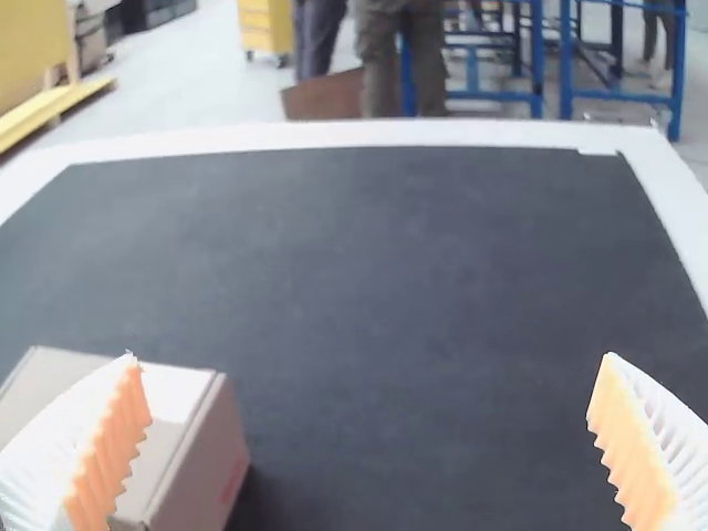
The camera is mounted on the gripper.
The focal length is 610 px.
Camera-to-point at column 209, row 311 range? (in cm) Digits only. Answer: 60.5
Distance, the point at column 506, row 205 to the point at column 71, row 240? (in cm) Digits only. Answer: 60.3
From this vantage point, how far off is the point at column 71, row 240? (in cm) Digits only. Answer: 78.3
